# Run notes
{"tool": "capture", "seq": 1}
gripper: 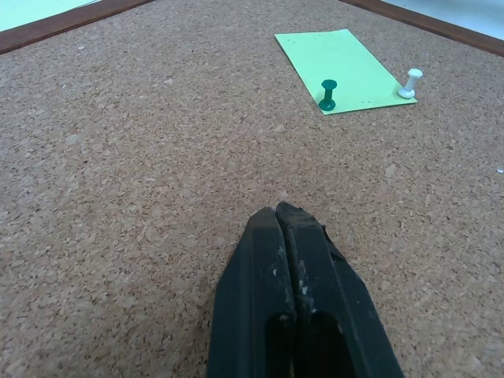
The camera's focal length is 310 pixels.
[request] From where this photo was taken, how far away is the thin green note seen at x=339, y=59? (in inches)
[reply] about 6.9 inches
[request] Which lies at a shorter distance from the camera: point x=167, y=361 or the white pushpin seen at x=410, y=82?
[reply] point x=167, y=361
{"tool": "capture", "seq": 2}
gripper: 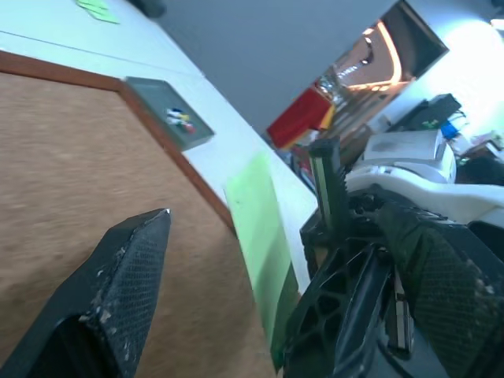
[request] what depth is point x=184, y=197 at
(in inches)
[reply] about 9.8 inches
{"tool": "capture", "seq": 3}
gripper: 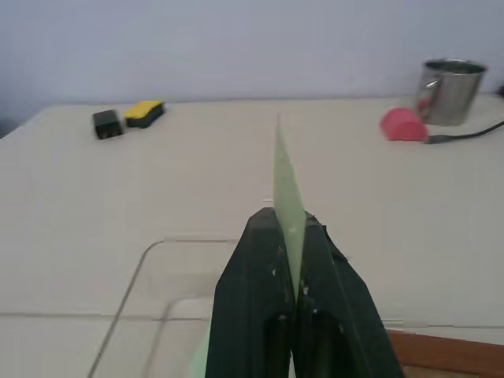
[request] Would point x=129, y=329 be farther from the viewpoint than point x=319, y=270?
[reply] yep
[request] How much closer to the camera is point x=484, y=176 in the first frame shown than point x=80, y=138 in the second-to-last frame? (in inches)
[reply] 3.0 inches
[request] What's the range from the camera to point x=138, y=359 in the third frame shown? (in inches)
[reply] about 7.8 inches
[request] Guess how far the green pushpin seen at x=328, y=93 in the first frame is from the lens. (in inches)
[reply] about 5.5 inches
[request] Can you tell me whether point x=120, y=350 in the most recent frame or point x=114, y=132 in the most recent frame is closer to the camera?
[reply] point x=120, y=350 in the most recent frame
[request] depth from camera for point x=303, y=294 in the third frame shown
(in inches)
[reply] about 2.4 inches
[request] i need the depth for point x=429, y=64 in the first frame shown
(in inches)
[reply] about 7.0 inches
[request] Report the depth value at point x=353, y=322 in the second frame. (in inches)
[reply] about 3.6 inches
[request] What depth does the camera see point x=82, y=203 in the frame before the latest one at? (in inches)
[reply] about 6.6 inches
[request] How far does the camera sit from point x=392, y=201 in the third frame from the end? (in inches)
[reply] about 4.5 inches
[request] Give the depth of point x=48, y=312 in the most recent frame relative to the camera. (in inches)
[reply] about 9.2 inches
